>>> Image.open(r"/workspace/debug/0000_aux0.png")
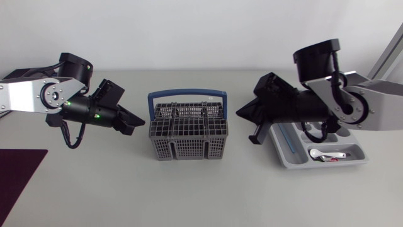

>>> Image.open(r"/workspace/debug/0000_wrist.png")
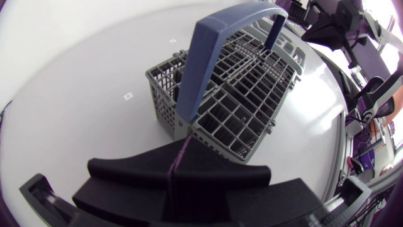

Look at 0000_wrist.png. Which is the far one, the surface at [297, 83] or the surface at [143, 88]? The surface at [297, 83], it's more distant.
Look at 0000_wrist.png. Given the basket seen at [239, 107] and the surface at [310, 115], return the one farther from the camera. The surface at [310, 115] is deeper.
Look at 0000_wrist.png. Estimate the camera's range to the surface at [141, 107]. Its depth is about 26.8 cm.
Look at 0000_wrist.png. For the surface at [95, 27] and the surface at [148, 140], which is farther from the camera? The surface at [95, 27] is the more distant one.
